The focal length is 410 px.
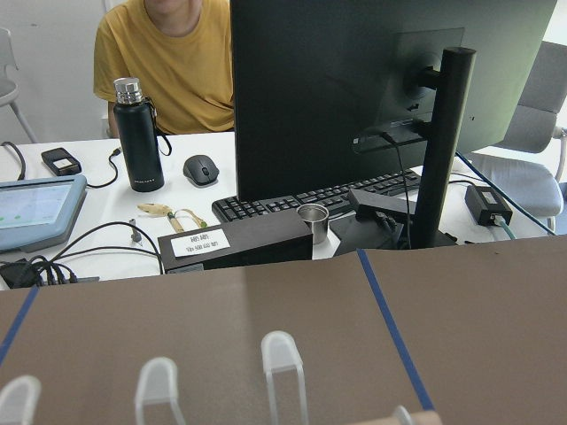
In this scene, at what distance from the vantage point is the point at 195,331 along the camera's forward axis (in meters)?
0.43

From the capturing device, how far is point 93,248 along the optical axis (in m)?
0.70

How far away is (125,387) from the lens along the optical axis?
37.7cm

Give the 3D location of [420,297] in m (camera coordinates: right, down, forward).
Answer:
(0.156, 0.099, 0.469)

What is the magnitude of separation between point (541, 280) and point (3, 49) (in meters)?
1.92

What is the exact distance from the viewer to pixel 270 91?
49.8 cm

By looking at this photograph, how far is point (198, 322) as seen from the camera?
1.445 feet

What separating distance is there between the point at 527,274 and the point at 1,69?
2.00 meters

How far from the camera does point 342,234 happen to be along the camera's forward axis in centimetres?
73.3

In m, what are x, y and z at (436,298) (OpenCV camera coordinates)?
(0.173, 0.100, 0.467)

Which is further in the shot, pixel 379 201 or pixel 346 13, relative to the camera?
pixel 379 201

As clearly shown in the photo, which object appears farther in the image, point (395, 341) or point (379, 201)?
point (379, 201)

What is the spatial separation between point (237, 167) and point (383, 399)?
32.8cm

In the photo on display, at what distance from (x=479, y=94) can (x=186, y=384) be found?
23.33 inches

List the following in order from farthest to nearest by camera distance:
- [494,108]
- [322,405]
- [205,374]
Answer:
1. [494,108]
2. [205,374]
3. [322,405]

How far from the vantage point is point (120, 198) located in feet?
2.78

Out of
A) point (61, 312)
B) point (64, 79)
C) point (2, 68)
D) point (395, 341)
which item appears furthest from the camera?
point (64, 79)

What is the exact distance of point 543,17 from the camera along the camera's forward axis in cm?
62.8

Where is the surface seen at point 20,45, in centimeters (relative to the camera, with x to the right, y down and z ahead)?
(-130.3, -81.9, 201.3)

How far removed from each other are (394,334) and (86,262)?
1.687 ft

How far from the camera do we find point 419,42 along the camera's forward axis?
53.9 centimetres

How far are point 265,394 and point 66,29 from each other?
2219 mm
